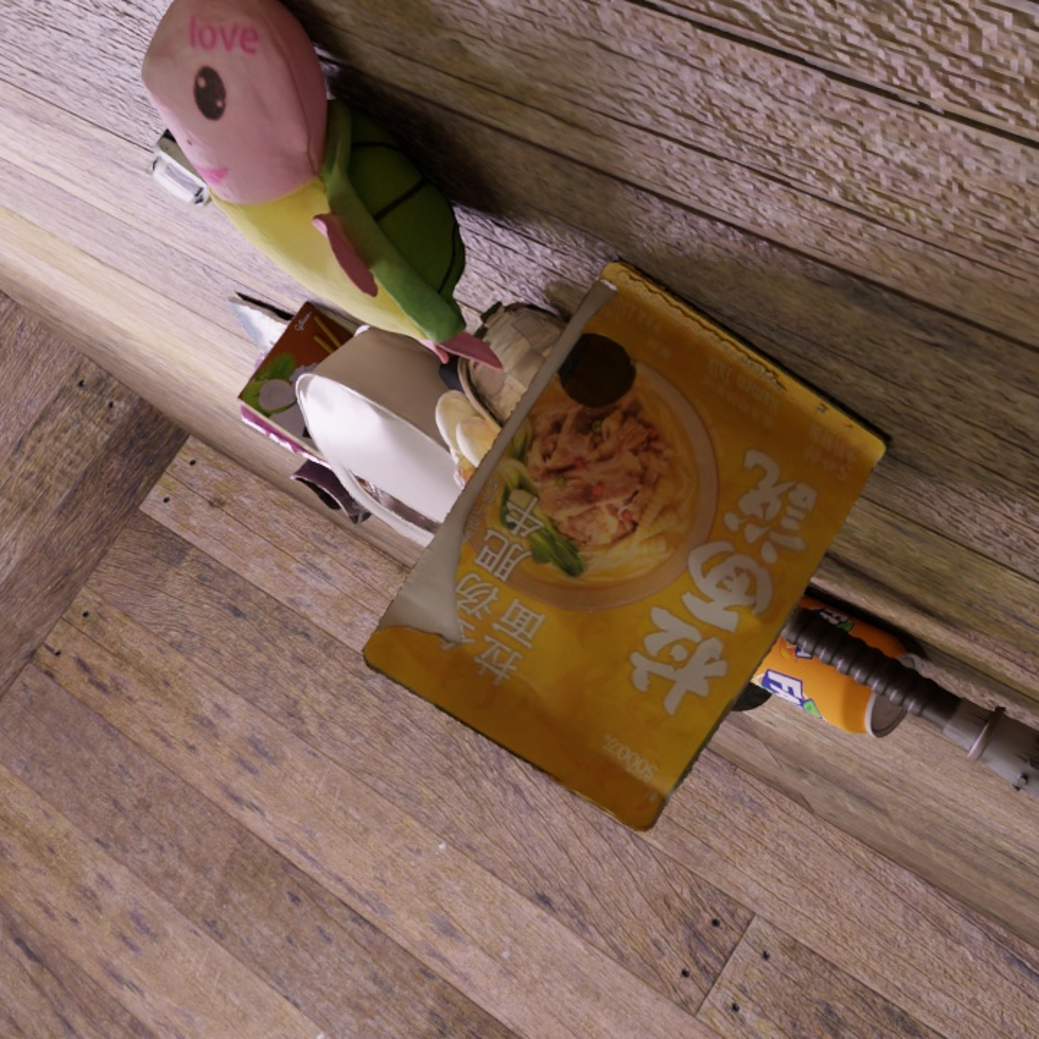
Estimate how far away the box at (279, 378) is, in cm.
127.4
